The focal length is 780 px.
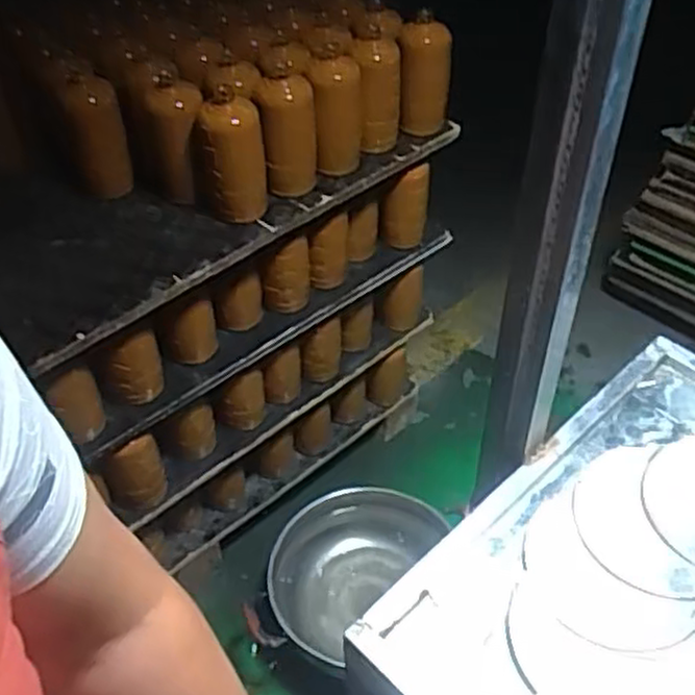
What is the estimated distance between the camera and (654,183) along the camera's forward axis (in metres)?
1.655

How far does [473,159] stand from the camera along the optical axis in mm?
1611

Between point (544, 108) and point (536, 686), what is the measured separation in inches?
38.31

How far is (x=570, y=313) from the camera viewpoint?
2.247ft

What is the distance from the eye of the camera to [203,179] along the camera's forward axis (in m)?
1.055

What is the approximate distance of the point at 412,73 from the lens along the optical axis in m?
1.176

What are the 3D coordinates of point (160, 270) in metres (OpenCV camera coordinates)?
(-0.242, -0.100, 1.011)

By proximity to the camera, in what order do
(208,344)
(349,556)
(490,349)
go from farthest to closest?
(490,349)
(349,556)
(208,344)

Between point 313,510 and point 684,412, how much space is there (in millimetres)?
698

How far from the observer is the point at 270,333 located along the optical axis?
1.232m

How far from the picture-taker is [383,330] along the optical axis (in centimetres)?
146.7

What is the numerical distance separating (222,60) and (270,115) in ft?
0.392

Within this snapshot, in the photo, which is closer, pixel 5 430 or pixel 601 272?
pixel 5 430

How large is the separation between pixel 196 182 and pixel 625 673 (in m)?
0.793

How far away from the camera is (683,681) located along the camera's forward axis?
66.6cm

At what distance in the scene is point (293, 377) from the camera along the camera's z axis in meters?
1.377

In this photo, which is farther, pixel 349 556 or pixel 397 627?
pixel 349 556

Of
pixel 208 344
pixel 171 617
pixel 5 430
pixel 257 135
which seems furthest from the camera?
pixel 208 344

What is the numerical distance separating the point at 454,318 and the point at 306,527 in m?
0.746

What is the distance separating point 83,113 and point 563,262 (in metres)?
0.709

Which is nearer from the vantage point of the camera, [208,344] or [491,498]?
[491,498]

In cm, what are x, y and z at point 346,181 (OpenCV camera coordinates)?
(-0.1, -24.6, 115.3)

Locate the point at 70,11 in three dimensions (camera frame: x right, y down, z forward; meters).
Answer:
(-0.424, -0.513, 1.195)
